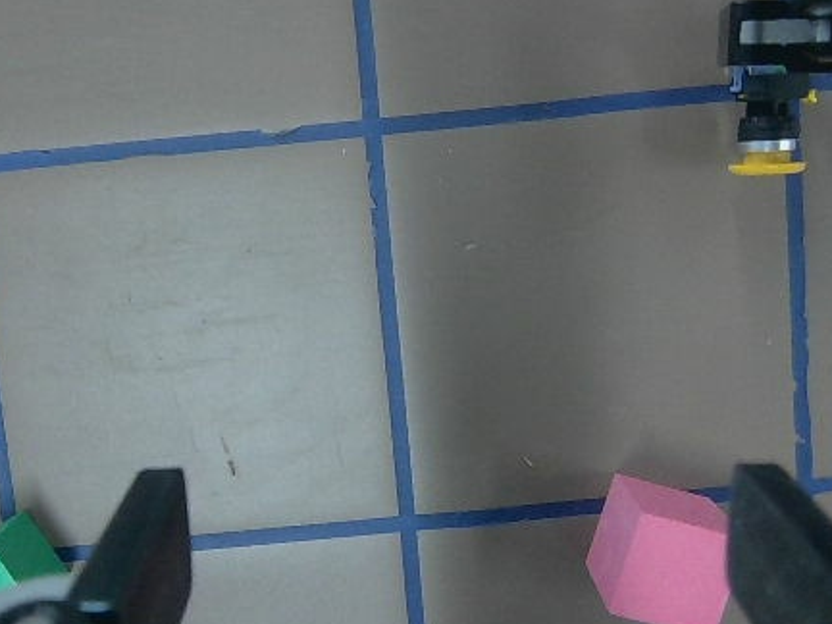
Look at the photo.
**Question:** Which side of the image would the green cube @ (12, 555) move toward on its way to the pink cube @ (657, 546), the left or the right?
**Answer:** Right

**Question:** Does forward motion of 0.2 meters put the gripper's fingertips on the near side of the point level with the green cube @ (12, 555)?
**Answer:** Yes

